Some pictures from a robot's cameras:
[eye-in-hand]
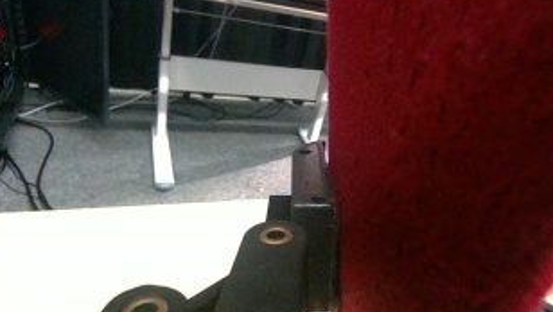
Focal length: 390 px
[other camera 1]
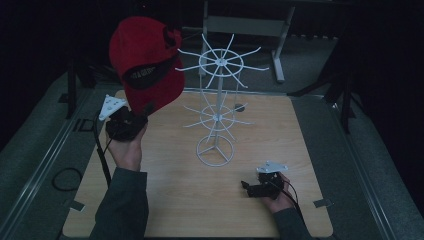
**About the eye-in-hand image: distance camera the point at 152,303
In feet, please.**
0.2 ft

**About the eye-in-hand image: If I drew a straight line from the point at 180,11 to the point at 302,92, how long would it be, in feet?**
2.1 ft

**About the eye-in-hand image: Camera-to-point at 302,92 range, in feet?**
6.0 ft

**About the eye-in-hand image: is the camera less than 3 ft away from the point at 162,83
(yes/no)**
no

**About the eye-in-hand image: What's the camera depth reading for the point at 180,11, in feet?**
5.0 ft

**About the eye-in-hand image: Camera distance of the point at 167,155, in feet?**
5.1 ft

